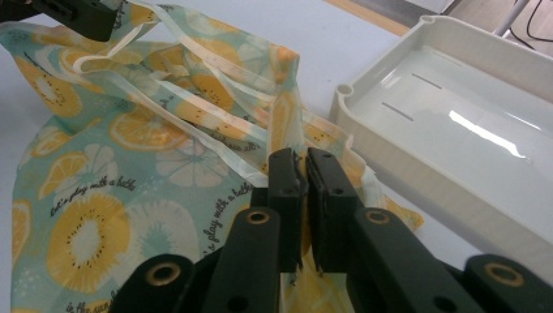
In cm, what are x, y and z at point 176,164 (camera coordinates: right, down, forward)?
(-5.2, 0.5, 15.0)

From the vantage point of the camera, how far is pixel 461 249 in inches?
8.49

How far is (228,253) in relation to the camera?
0.06 metres

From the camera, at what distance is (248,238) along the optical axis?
0.210ft

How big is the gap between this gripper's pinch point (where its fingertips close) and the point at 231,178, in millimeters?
48

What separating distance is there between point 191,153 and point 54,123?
0.394 feet

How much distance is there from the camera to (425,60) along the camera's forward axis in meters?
0.33

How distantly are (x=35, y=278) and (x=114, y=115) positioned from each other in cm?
9.6

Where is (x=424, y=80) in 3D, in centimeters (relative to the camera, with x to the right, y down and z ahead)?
(16.3, -8.3, 31.0)

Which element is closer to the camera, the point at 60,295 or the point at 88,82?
the point at 60,295

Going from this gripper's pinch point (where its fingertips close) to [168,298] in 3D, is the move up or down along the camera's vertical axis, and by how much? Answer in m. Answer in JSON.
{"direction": "down", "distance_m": 0.019}

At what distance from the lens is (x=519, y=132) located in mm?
274

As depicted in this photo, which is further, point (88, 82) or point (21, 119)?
point (21, 119)

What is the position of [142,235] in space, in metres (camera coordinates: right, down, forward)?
(-0.062, 0.037, 0.131)

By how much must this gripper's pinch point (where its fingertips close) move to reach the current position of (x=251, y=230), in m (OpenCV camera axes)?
(-0.015, 0.011, -0.046)

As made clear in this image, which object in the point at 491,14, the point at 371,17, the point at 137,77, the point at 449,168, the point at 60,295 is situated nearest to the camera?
the point at 60,295

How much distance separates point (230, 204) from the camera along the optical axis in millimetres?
140

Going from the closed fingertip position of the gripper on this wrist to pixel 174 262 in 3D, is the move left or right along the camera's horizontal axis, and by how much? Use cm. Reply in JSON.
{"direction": "left", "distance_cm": 3.0}

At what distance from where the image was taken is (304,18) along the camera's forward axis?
1.238 ft

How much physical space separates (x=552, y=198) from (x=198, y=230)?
11.29 inches

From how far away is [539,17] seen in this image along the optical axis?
4.791ft

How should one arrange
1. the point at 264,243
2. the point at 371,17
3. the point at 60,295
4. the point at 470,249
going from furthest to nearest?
the point at 371,17 → the point at 470,249 → the point at 60,295 → the point at 264,243

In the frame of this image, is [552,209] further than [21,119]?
No

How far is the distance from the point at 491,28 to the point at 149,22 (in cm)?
180.2

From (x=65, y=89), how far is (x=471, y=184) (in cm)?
31.9

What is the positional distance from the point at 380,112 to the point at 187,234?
224 mm

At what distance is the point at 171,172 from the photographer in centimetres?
14.6
